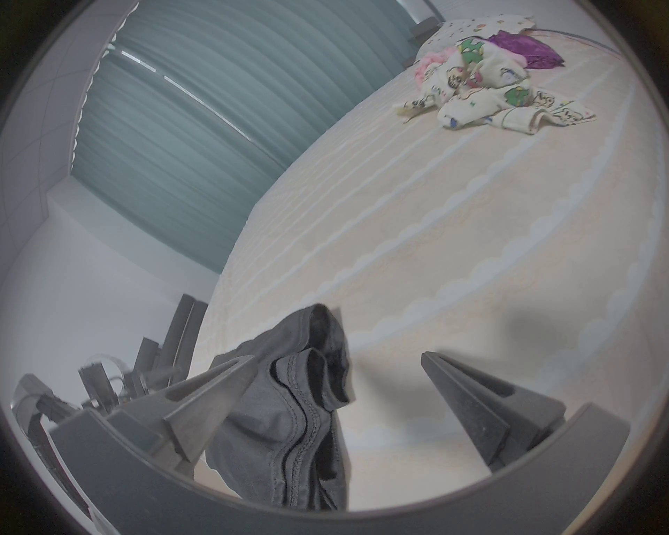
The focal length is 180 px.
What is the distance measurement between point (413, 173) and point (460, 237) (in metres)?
0.13

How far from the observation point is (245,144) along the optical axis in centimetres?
122.6

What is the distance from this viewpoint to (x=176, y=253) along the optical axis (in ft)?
5.86

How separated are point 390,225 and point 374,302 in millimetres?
89

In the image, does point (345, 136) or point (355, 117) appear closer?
point (345, 136)

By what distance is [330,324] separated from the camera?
159 millimetres

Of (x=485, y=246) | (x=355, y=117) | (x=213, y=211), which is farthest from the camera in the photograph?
(x=213, y=211)

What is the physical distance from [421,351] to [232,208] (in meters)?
2.00

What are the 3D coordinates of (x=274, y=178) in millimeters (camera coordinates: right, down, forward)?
(-536, -806, 1486)

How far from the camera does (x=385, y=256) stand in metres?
0.17

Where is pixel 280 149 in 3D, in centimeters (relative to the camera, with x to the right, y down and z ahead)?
(-45.0, -98.8, 131.2)

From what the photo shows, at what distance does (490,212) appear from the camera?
0.383 feet

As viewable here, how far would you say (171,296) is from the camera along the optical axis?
1711 mm

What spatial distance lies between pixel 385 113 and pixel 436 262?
1.754ft

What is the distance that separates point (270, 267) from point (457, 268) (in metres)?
0.34

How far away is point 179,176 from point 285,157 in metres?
1.06

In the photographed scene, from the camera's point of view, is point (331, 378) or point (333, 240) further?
point (333, 240)

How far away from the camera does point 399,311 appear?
13.6cm

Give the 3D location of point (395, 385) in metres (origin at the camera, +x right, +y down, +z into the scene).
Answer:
(0.042, 0.080, 0.107)

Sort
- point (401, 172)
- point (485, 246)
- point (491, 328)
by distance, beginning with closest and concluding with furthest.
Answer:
point (491, 328) → point (485, 246) → point (401, 172)

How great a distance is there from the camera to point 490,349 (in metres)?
0.08

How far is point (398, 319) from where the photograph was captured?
133 millimetres
